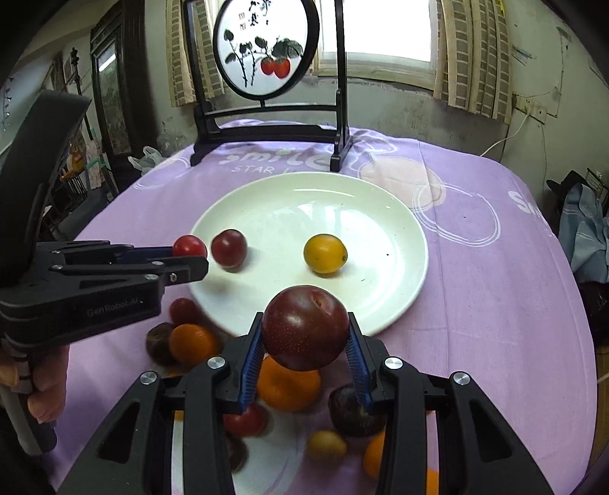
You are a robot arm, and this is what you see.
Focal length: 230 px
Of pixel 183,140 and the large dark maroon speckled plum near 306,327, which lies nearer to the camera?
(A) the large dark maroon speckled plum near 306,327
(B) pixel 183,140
A
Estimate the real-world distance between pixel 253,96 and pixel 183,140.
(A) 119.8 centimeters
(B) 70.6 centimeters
A
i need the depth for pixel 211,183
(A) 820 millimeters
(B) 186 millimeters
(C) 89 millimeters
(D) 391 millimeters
D
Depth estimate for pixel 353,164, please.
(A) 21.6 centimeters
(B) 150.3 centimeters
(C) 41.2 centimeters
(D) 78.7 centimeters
C
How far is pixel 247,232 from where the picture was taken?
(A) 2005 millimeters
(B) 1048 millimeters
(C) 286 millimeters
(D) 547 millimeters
C
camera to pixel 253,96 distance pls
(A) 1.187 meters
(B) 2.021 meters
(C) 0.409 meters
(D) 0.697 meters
C
